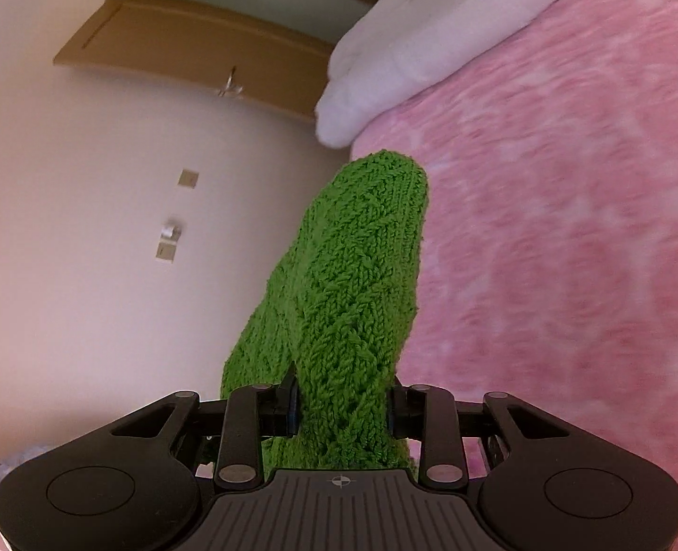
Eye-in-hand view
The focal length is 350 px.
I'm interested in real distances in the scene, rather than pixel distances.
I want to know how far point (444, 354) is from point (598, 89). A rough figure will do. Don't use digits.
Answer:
four hundred fifty-three millimetres
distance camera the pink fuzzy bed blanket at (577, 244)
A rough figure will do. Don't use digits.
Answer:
three hundred fifty millimetres
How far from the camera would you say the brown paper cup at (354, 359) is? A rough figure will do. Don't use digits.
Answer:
no brown paper cup in view
